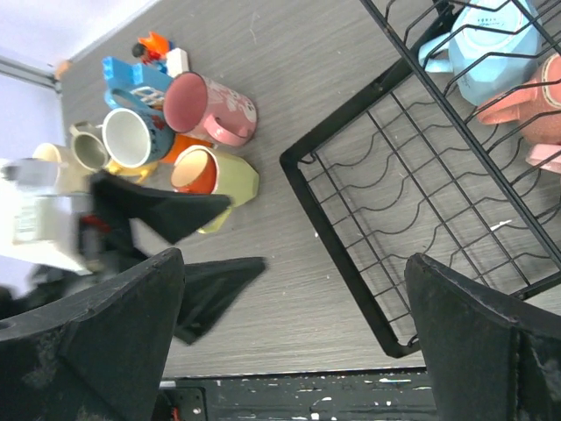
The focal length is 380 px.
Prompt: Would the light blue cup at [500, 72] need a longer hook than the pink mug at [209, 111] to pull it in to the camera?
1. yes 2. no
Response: 2. no

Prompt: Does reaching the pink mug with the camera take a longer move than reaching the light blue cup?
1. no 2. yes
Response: 2. yes

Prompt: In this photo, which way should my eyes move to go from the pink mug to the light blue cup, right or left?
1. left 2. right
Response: 2. right

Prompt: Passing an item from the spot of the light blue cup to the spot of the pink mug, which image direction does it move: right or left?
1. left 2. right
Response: 1. left

